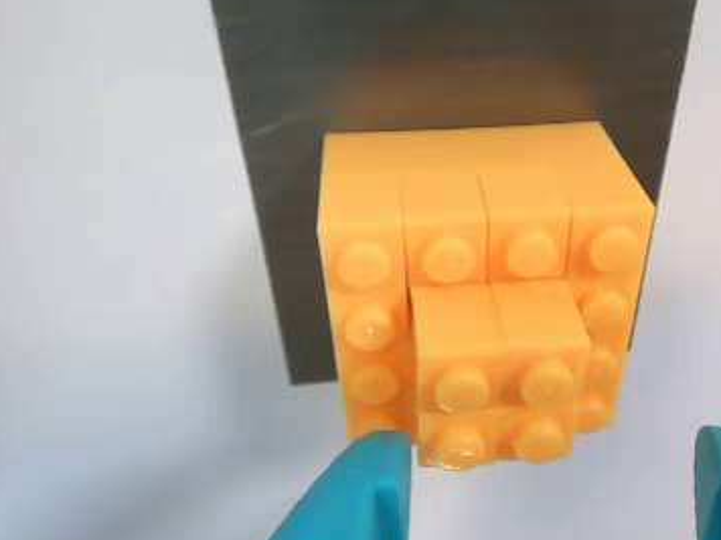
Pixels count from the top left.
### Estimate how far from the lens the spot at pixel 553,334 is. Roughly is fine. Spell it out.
six centimetres

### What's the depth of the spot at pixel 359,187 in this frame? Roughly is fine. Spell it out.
seven centimetres

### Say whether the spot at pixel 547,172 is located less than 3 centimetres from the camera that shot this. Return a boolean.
false

